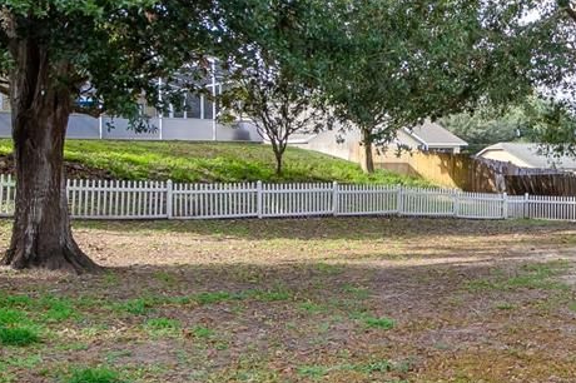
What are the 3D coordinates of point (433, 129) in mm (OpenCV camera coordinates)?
(8677, -3683, 46606)

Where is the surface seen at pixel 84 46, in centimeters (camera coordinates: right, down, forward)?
(-199, -145, 828)

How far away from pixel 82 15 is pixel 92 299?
9.58 ft

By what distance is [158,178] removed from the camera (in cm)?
2084

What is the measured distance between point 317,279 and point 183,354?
13.8 ft

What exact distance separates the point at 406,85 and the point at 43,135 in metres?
10.2

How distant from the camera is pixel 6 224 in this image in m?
14.6

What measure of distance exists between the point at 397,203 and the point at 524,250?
7.72 metres

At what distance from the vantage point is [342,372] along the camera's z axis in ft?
18.9

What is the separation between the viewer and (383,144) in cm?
2440

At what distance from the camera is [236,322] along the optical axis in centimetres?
769

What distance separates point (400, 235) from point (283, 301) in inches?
334

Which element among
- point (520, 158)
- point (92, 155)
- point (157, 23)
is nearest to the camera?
point (157, 23)

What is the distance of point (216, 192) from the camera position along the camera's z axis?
60.9 ft

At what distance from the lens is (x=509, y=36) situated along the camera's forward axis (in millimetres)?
17821

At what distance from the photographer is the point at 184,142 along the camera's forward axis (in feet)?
97.8

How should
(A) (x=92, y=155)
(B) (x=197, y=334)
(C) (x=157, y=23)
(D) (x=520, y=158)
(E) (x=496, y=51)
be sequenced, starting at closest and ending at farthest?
1. (B) (x=197, y=334)
2. (C) (x=157, y=23)
3. (E) (x=496, y=51)
4. (A) (x=92, y=155)
5. (D) (x=520, y=158)

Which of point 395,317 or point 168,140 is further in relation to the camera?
point 168,140

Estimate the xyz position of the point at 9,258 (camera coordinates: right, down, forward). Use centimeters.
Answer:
(-346, 83, 1078)

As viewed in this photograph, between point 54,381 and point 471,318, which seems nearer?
point 54,381

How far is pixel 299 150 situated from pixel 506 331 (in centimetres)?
2557

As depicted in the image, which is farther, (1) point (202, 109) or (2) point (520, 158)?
(2) point (520, 158)

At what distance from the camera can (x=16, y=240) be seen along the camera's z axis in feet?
35.2
